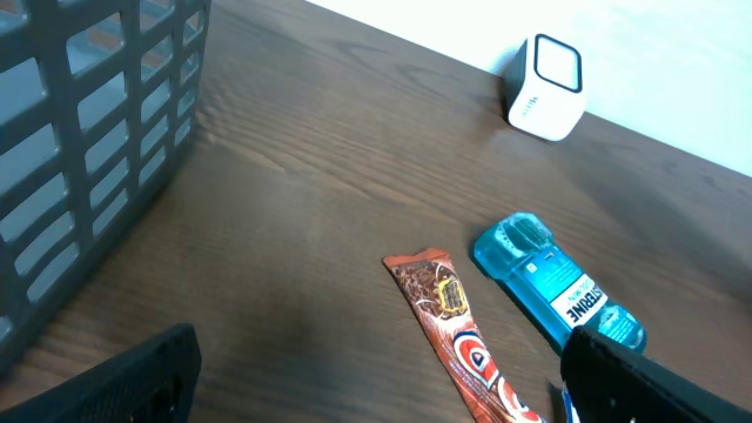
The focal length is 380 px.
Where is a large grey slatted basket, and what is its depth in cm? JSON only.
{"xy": [92, 41], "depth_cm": 13.1}
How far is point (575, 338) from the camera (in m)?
0.091
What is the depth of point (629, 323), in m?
0.270
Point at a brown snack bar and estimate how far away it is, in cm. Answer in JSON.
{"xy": [424, 274], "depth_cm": 26.7}
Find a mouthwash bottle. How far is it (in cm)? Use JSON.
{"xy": [521, 257], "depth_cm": 29.1}
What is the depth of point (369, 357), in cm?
23.5
